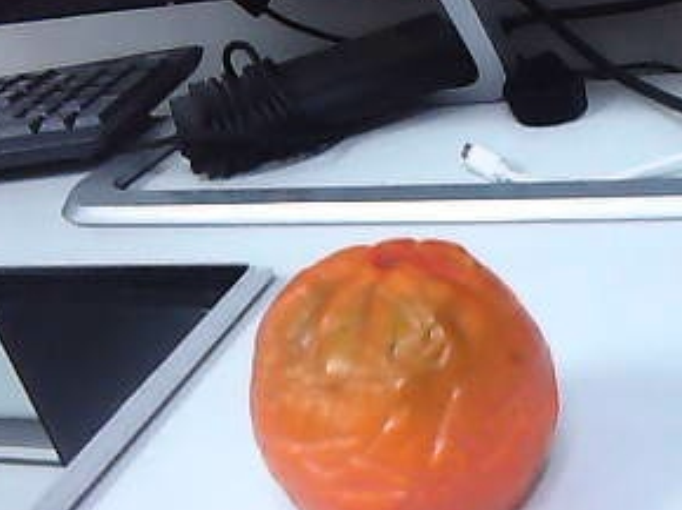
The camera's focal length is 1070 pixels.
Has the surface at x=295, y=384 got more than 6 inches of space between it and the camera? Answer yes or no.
Yes.
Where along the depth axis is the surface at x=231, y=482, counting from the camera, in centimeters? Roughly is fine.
31 centimeters.
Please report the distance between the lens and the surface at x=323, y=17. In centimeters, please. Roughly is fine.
62 centimeters.
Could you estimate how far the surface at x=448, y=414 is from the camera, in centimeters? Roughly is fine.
23 centimeters.
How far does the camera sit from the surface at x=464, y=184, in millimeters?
435 millimeters.
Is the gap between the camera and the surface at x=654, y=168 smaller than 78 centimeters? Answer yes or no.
Yes.
